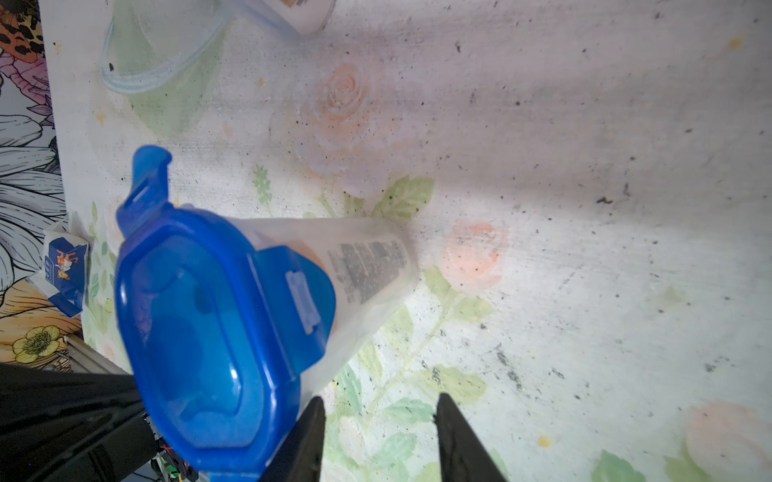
Input: Quick one: in the hand's frame, is the blue four-tab lid up or down from the tool line, and how far?
Output: Up: 3.9 cm
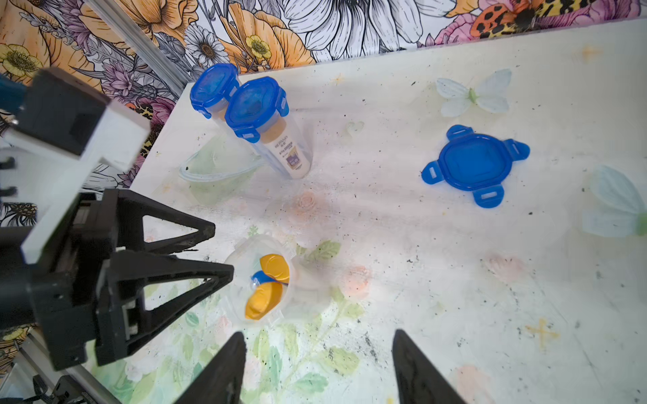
Input: Quick one: in the hand's frame, is the blue four-tab lid at [475, 160] up or down from the tool line, and how far?
Output: Up: 0.6 cm
